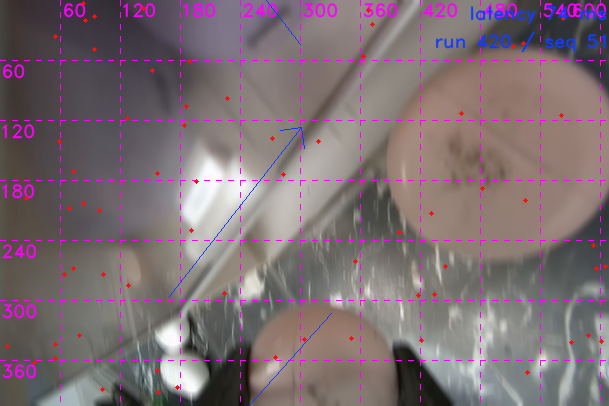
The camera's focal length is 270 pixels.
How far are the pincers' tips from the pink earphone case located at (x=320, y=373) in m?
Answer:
0.02
